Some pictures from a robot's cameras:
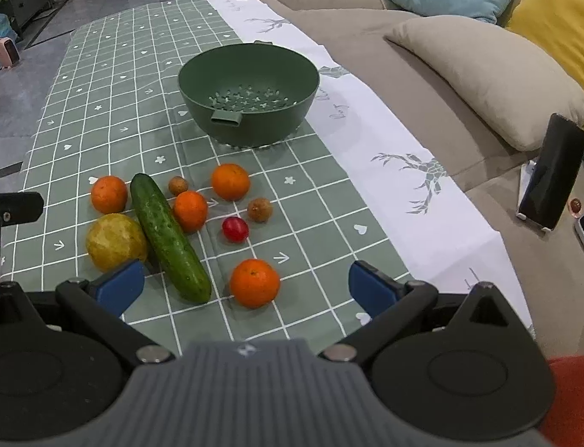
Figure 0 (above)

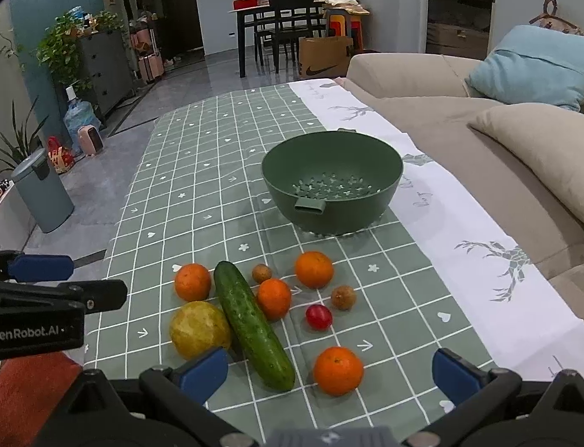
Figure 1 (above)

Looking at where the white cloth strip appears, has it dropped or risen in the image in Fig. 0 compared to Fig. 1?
Risen.

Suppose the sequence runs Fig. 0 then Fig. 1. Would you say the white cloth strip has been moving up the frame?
No.

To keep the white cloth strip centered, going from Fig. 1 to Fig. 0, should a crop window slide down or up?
Up.

